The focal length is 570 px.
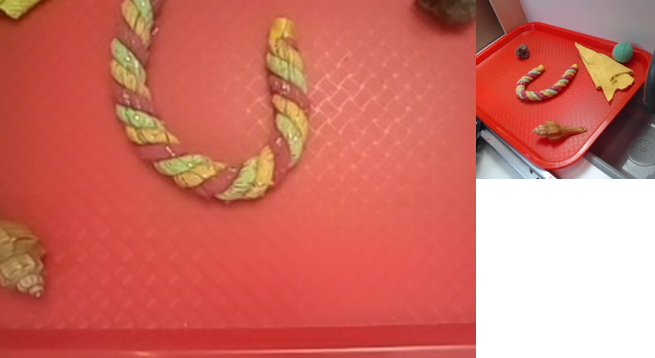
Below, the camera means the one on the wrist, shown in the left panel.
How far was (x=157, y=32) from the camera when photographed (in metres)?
0.292

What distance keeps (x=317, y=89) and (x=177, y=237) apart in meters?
0.099

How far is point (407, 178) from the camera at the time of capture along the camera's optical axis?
273 mm

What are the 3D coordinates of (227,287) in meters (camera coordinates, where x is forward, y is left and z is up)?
(0.275, 0.005, -0.052)

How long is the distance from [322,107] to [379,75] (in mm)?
33

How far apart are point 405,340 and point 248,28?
16.9cm

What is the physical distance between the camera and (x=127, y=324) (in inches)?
10.94

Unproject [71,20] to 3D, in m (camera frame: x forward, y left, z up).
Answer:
(0.298, 0.085, 0.080)

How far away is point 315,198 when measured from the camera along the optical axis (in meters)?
0.276

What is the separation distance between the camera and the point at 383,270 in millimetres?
269

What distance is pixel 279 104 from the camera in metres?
0.275

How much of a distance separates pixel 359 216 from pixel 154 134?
105mm

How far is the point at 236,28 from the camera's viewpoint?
0.289 m

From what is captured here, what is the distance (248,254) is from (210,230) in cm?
2.2

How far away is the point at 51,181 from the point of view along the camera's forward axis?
290 millimetres

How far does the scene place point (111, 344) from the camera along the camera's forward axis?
26.9cm

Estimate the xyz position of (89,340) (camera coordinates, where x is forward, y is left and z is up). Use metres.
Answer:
(0.273, 0.071, -0.075)

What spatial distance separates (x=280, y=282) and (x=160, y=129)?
0.093 meters
